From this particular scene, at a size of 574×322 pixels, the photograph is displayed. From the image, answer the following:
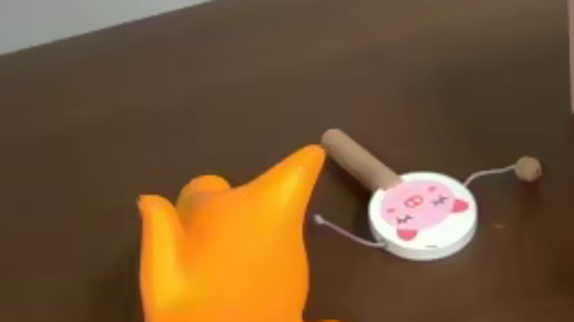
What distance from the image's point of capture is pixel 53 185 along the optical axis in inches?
17.52

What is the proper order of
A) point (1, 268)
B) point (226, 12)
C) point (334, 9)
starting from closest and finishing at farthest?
point (1, 268), point (334, 9), point (226, 12)

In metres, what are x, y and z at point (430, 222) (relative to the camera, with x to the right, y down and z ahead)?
(0.065, 0.027, 0.329)

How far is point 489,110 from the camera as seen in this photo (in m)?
0.398

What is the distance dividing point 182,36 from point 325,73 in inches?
6.13

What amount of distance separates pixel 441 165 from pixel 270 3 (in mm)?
268

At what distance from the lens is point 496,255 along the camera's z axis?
318 millimetres

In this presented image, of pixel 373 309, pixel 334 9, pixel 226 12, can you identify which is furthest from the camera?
pixel 226 12

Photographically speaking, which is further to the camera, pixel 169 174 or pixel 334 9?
pixel 334 9

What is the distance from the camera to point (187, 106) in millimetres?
482

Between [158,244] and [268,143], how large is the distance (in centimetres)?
16.1

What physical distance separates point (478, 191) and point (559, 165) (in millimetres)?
43

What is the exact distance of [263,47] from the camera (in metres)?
0.523

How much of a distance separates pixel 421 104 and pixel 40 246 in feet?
0.758

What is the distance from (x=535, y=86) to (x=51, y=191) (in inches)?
11.60

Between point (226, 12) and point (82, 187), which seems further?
point (226, 12)

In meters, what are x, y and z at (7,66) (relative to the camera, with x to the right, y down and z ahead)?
(-0.242, -0.082, 0.609)

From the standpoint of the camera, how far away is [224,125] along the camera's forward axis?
0.451m

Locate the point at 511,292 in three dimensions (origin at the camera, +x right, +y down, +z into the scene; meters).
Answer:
(0.092, 0.053, 0.301)

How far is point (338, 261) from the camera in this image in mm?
338

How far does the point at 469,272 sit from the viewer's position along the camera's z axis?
0.314 m

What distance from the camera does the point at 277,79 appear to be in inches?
18.89

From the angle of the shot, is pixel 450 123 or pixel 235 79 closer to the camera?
pixel 450 123
